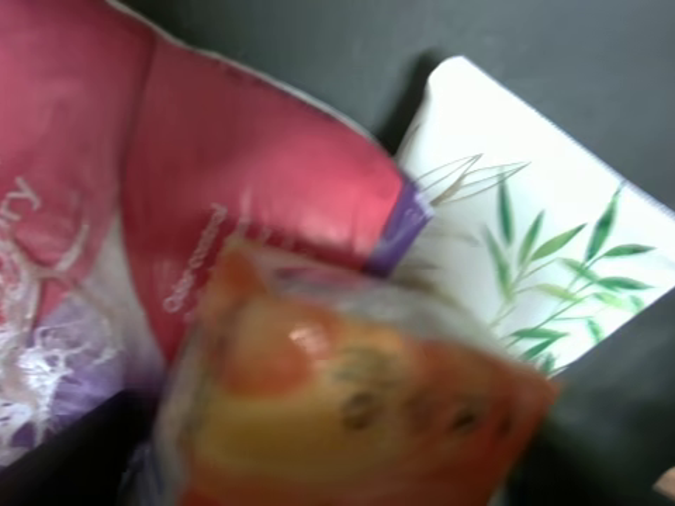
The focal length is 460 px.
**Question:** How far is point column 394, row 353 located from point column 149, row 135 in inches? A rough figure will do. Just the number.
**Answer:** 2

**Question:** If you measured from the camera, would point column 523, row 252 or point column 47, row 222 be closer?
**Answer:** point column 47, row 222

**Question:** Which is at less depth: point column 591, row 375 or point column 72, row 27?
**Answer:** point column 72, row 27

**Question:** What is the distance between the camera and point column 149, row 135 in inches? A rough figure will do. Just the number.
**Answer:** 3

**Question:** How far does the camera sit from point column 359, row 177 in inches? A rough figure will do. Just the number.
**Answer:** 3

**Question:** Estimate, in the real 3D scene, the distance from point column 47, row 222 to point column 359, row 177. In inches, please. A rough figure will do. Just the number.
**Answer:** 2

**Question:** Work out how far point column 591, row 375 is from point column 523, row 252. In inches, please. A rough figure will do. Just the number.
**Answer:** 3

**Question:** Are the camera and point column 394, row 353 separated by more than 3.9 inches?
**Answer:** no

